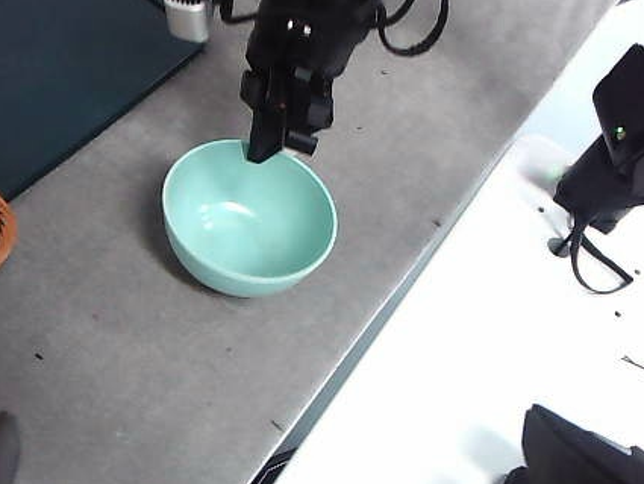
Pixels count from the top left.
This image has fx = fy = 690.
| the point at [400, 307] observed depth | 52.1 cm |
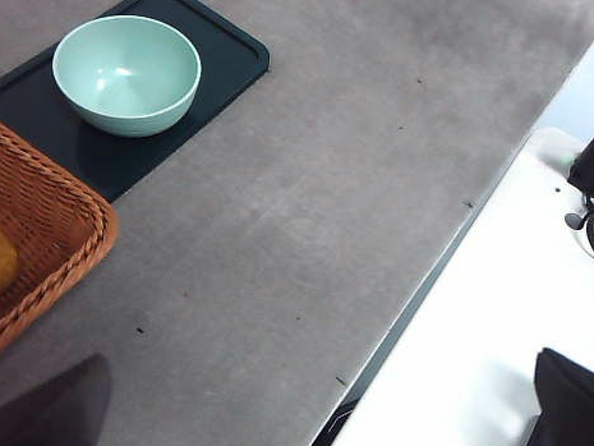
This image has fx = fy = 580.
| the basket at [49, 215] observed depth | 45.4 cm |
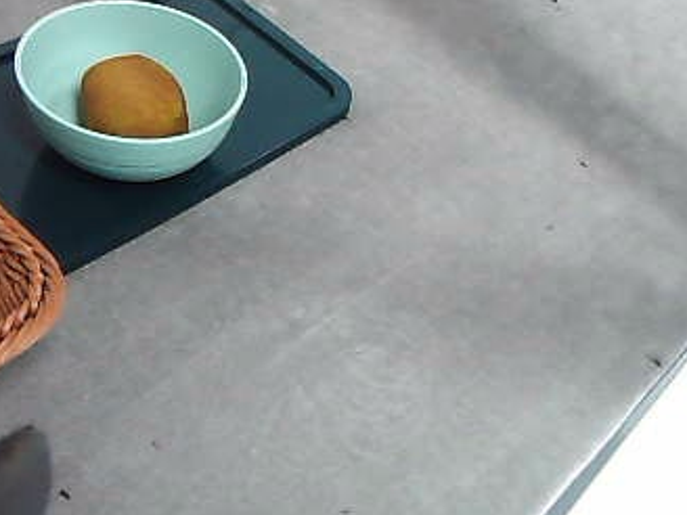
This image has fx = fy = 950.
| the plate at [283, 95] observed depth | 62.1 cm |
